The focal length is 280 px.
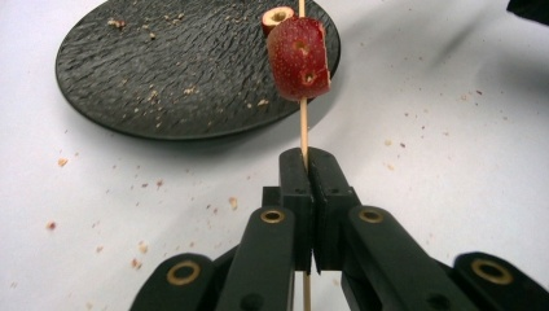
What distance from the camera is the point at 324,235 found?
7.8 cm

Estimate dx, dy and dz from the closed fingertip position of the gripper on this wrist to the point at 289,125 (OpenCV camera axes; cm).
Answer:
(0.1, -2.9, 8.1)

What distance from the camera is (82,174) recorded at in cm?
16.9

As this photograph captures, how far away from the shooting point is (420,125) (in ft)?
0.644

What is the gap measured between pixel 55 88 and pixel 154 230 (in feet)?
0.492

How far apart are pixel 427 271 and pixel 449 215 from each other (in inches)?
4.93

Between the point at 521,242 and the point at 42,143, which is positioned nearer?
the point at 521,242

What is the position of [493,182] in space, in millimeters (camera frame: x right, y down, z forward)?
(134, 16, 170)

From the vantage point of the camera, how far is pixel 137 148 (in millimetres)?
181

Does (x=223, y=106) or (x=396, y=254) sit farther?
(x=223, y=106)

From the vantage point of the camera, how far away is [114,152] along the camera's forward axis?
0.586 ft

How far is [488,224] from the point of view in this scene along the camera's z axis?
0.505ft

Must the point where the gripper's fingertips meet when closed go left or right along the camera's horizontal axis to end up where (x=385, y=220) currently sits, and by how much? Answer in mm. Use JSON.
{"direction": "right", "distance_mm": 17}

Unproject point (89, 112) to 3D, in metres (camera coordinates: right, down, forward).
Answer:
(-0.111, -0.026, 0.168)

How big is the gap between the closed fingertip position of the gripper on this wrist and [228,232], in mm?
60

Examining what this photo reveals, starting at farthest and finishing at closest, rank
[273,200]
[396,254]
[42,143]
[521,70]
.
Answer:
[521,70], [42,143], [273,200], [396,254]

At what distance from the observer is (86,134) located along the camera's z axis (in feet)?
0.613

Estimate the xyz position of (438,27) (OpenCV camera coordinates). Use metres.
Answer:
(0.158, -0.123, 0.269)

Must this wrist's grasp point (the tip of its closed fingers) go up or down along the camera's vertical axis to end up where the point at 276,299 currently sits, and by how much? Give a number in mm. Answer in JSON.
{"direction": "down", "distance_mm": 17}

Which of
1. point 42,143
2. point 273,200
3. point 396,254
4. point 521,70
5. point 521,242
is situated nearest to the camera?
point 396,254

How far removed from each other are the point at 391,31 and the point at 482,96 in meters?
0.101

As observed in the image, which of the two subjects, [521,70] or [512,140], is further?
[521,70]

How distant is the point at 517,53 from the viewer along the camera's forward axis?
0.807ft

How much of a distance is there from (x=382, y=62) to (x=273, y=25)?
0.097 m

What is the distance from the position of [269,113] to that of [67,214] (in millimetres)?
127

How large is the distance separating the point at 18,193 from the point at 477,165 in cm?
27.7

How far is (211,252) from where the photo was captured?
0.144 m
